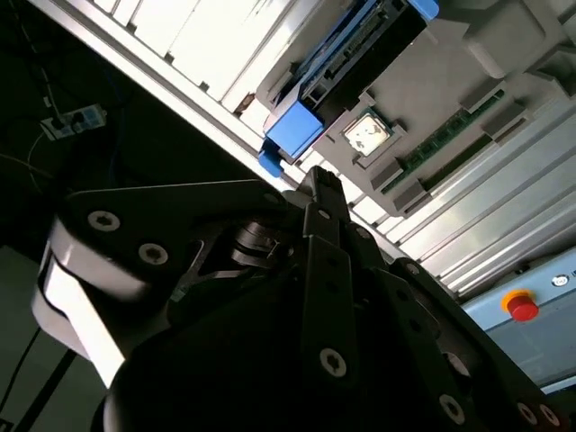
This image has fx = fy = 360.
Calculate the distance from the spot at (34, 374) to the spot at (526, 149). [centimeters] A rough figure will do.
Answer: approx. 166 centimeters
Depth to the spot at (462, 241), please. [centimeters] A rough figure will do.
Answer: approx. 42 centimeters
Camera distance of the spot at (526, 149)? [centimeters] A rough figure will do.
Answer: approx. 36 centimeters
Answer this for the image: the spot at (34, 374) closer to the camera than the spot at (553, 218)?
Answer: nope
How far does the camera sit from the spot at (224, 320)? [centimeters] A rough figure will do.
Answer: approx. 7 centimeters
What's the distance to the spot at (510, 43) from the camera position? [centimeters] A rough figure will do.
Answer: approx. 18 centimeters
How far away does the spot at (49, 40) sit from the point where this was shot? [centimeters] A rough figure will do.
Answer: approx. 110 centimeters
